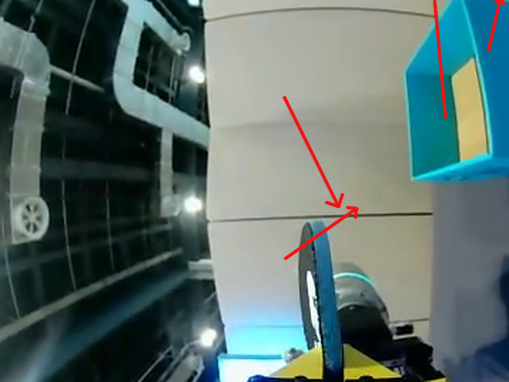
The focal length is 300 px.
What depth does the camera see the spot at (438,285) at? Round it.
0.8 m
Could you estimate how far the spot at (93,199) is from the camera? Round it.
3.9 m
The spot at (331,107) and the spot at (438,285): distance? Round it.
1.4 m
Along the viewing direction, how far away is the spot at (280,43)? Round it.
1.8 m
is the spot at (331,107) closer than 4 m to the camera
Yes
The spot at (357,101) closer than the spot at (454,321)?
No
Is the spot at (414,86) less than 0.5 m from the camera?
No
